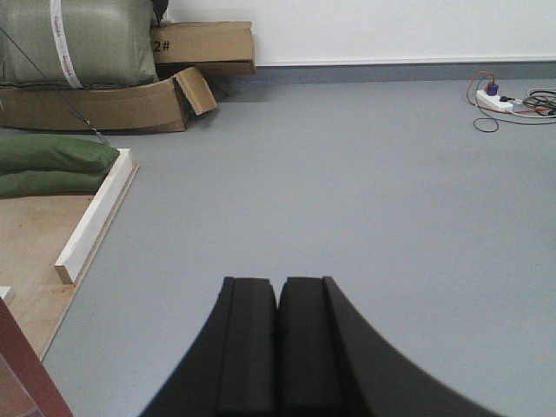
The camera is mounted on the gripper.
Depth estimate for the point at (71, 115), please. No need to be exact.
204 centimeters

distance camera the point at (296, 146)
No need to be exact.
198 centimeters

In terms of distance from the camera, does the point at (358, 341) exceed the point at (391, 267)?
no

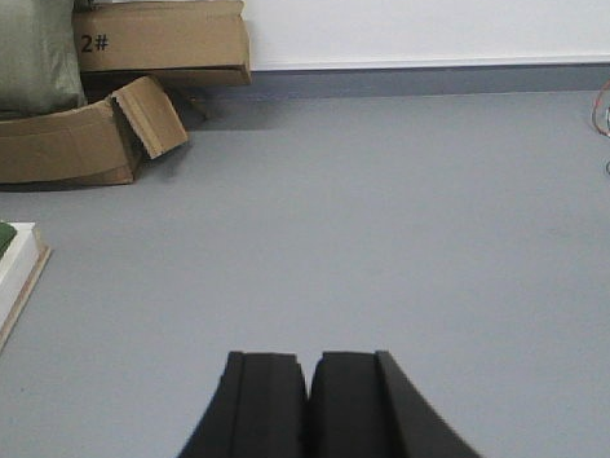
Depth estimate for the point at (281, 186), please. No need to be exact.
186 centimeters

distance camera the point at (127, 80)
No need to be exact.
197 centimeters

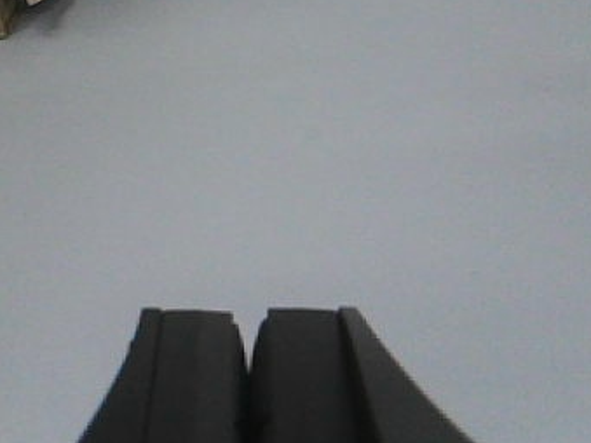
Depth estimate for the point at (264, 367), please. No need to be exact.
13 centimeters

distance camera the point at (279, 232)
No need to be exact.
147 centimeters

